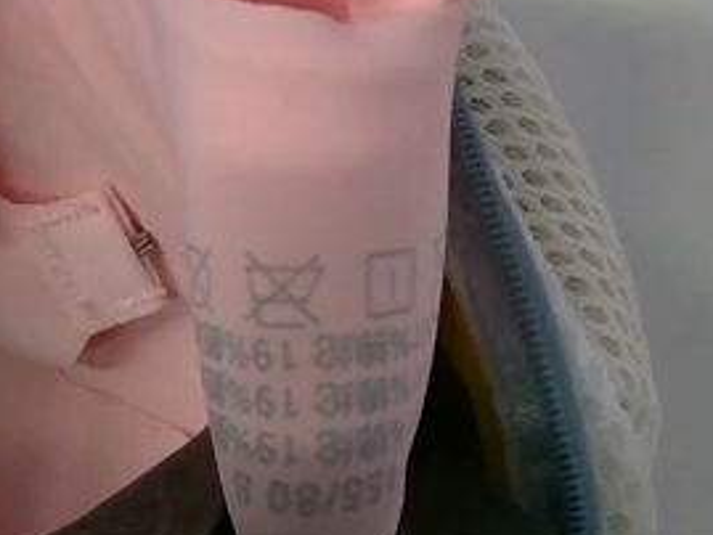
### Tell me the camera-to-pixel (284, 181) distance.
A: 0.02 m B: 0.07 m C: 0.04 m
B

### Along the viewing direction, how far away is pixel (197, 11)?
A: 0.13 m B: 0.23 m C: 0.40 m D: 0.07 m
D

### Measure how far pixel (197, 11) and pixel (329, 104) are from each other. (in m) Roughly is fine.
0.01 m.

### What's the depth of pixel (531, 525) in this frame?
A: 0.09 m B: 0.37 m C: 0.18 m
A

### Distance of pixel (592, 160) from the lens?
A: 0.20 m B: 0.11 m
A

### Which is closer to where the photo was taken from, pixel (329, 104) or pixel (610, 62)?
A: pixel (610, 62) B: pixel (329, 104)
B

